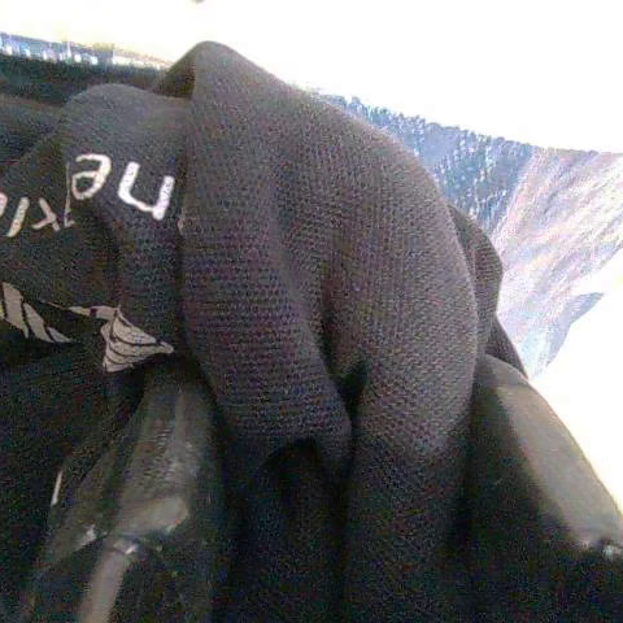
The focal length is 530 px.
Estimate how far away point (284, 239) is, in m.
0.07
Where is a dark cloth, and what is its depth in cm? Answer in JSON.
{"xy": [303, 265], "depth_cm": 7.3}
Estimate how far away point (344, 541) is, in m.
0.07
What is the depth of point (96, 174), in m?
0.07
